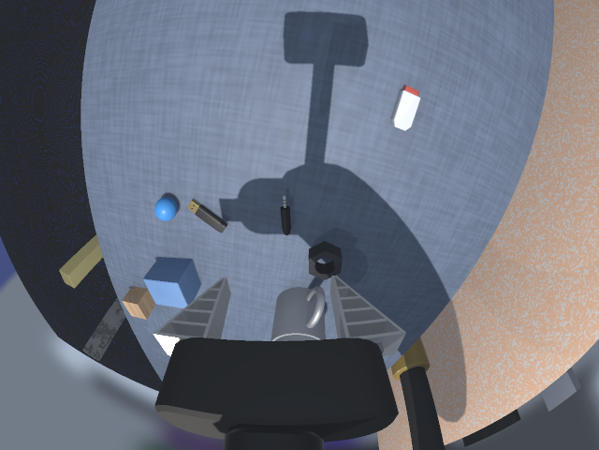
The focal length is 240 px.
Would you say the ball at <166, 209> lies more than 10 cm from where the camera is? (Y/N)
Y

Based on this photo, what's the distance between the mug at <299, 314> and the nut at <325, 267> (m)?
0.066 m

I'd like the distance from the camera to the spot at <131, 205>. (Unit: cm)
26.5 cm

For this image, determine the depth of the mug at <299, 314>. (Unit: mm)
276 mm

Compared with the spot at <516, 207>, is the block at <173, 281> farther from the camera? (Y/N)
N

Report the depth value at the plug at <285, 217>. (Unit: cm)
25.5 cm

